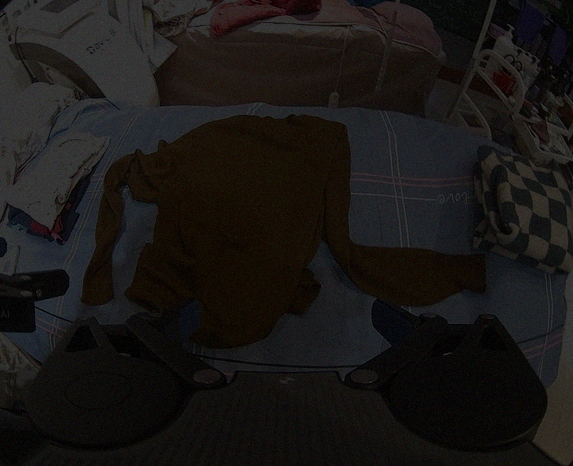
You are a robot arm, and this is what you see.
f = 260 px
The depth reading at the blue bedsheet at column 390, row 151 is 50.2 centimetres.
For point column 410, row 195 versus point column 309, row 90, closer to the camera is point column 410, row 195.
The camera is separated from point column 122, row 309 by 37.1 centimetres.
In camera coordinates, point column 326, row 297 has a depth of 39.2 centimetres.
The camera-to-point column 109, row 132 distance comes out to 53.7 centimetres.
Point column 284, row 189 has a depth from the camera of 46.9 centimetres.
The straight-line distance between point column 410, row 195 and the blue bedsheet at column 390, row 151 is 10.8 centimetres.
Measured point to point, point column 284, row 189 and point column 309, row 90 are 93.4 centimetres apart.
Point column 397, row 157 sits 49.5 centimetres from the camera.
